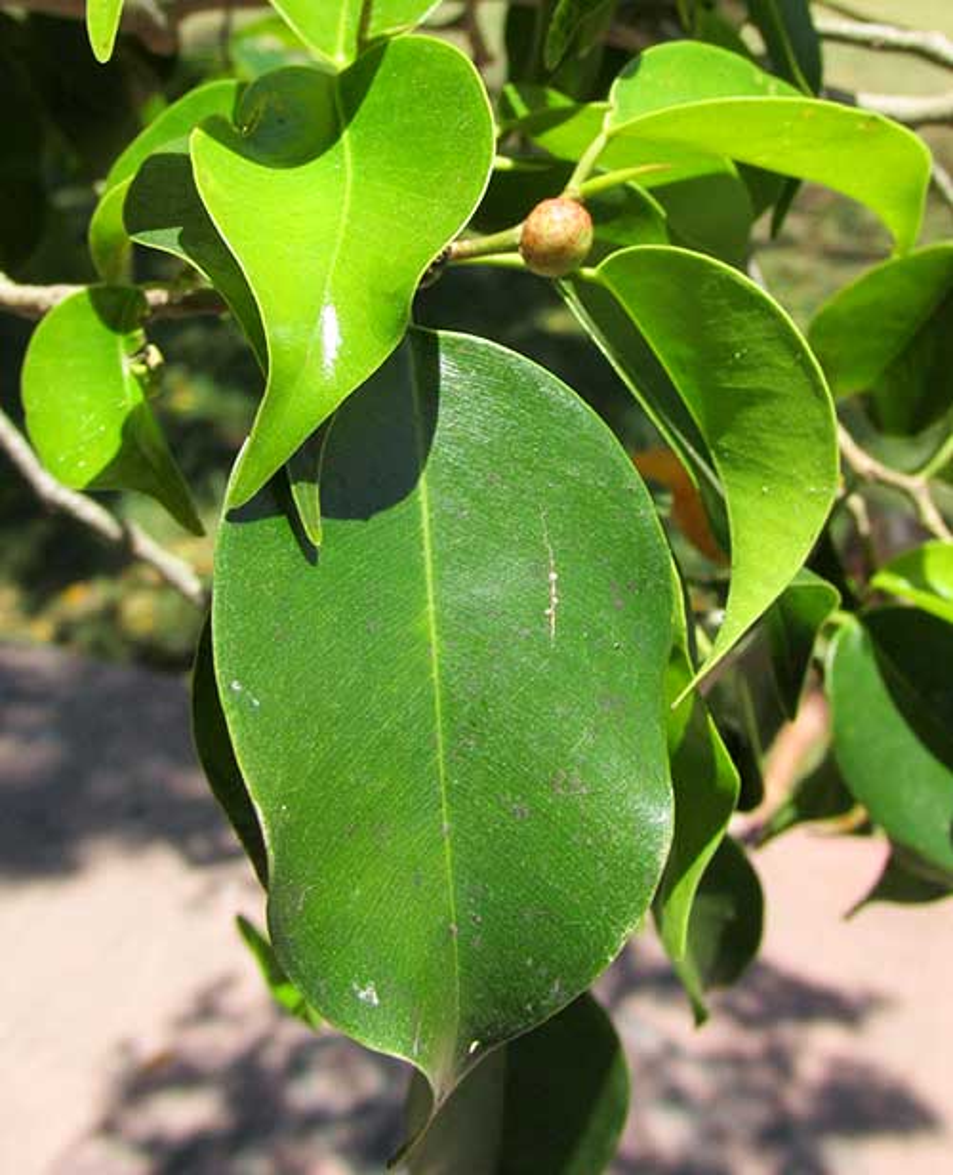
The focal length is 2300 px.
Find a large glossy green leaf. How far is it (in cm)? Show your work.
Location: (454, 704)
Edges: (443, 1093), (460, 338)
Size in the image = sqrt((460 - 443)^2 + (1093 - 338)^2) = 755 px
Real size ≈ 9.0 cm
Depth = focal length * real size / size in the image = 2300 * 9.0 / 755 = 27.4 cm
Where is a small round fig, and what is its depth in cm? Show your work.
Location: (557, 237)
Edges: (536, 271), (576, 201)
Size in the image = sqrt((576 - 536)^2 + (271 - 201)^2) = 81 px
Real size ≈ 1.0 cm
Depth = focal length * real size / size in the image = 2300 * 1.0 / 81 = 28.4 cm
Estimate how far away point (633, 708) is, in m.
0.275
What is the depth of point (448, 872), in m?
0.274
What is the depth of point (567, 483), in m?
0.281
